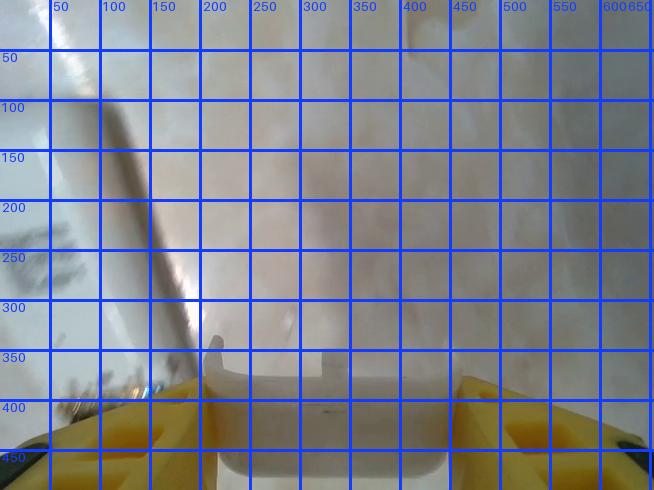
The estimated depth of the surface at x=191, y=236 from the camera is 14.6 centimeters.
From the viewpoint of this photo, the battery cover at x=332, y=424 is 8.0 centimeters away.
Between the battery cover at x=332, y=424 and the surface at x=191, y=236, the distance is 9.2 centimeters.
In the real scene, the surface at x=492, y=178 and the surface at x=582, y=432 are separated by 9.5 centimeters, point to point.
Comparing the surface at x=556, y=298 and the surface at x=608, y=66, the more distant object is the surface at x=556, y=298.
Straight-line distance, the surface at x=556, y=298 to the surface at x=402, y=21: 11.9 centimeters.
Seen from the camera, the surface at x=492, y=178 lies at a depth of 14.3 centimeters.
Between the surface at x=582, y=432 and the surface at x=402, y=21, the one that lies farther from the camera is the surface at x=402, y=21.
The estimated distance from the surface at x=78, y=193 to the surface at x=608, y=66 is 17.6 centimeters.
